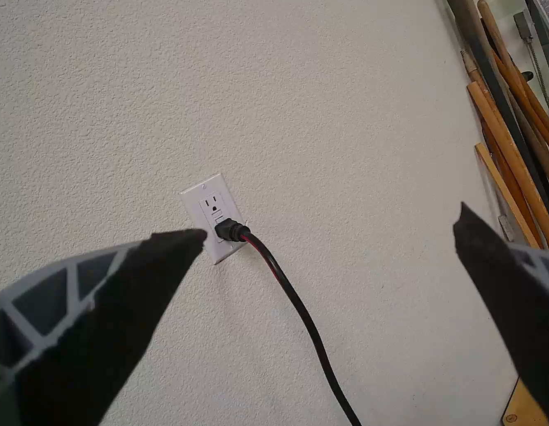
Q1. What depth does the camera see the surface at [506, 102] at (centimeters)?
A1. About 102.9 cm.

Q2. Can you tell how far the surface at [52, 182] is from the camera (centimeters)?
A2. About 47.5 cm.

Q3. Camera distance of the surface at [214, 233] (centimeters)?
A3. About 59.2 cm.

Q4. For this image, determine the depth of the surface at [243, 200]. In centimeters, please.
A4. About 62.0 cm.

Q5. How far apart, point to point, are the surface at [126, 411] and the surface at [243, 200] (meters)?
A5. About 0.313 m.

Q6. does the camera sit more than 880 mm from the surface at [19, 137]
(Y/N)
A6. N.

